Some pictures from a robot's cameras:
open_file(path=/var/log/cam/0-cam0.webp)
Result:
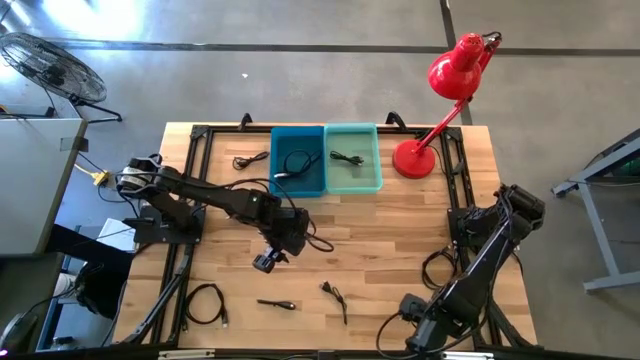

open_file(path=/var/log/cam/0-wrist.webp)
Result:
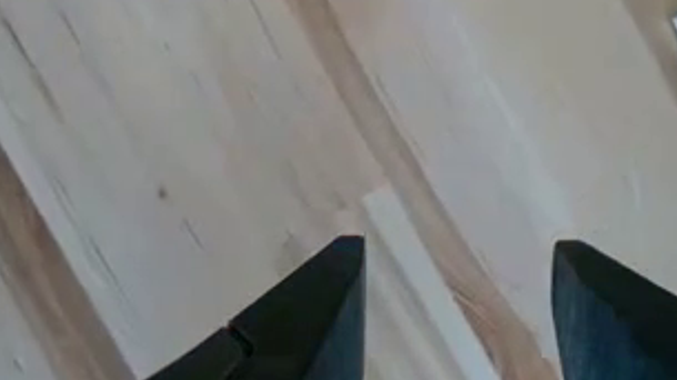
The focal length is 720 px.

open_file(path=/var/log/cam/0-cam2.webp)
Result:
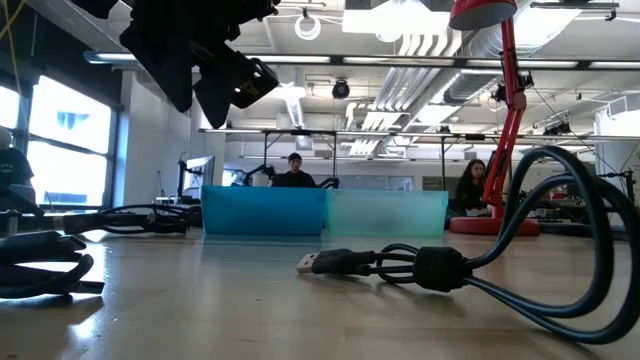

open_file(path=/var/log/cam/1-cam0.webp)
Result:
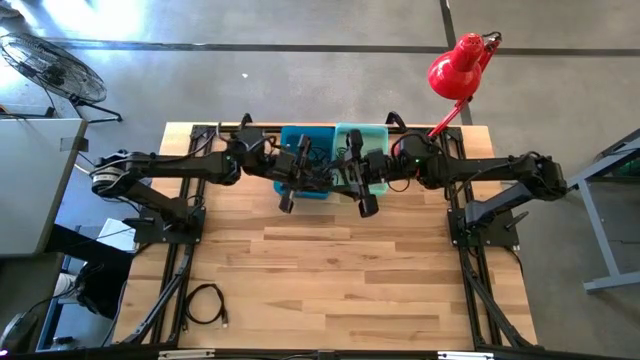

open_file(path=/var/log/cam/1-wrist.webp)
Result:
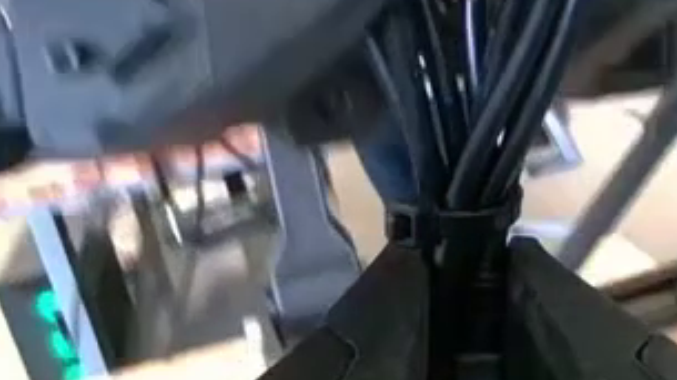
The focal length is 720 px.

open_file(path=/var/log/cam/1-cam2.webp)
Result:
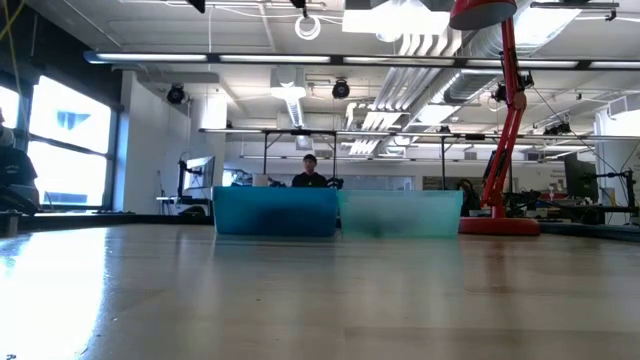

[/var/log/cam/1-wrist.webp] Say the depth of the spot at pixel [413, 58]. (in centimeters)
8.9
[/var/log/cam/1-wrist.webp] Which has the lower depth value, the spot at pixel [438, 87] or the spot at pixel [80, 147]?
spot at pixel [438, 87]
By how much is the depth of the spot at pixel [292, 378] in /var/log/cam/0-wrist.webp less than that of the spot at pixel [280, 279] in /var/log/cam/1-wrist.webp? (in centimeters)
51.1
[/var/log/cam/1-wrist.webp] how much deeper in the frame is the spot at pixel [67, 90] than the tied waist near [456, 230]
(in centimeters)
2.7
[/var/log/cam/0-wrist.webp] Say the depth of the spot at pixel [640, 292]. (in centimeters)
8.3
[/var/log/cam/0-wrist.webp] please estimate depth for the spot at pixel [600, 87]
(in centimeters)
22.0
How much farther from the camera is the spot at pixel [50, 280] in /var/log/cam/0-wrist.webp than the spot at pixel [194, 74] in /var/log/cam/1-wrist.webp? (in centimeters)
10.3
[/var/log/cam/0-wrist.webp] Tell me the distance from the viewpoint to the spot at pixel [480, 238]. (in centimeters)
21.6
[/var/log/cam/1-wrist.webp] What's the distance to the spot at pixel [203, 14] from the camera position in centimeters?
9.8
